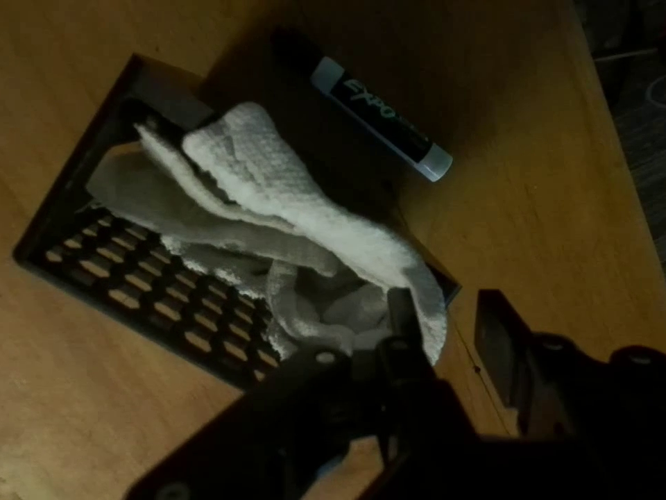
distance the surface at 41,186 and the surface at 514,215 It's about 28.1 cm.
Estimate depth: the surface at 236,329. Its depth is about 22.4 cm.
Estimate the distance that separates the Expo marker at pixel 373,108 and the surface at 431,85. Close to 4.3 cm.
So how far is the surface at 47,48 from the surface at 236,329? Around 18.5 cm, point to point.
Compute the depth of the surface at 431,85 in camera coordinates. Roughly 29.6 cm.
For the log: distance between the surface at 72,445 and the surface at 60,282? Around 21.6 cm.
